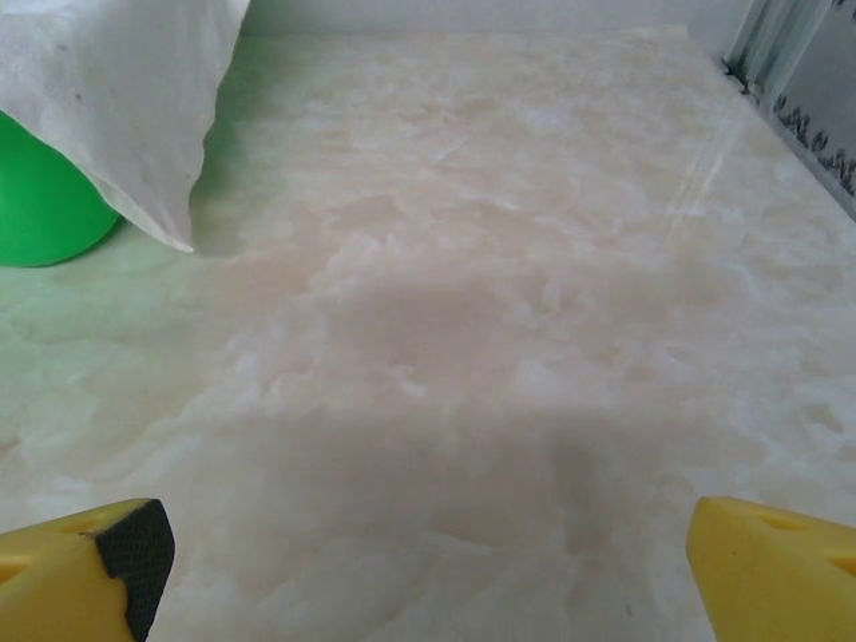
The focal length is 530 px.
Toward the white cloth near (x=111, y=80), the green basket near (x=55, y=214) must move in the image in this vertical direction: up.
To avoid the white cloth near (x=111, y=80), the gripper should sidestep right.
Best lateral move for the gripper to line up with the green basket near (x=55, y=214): left.
